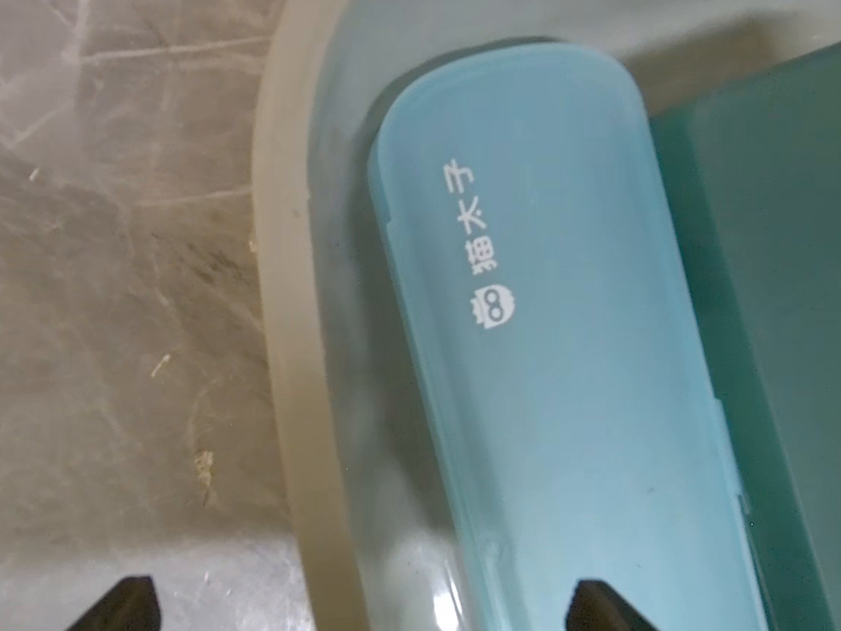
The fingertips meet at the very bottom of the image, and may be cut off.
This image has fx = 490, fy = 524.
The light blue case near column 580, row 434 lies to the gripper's right.
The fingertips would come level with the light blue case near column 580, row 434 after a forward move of 34 millimeters.
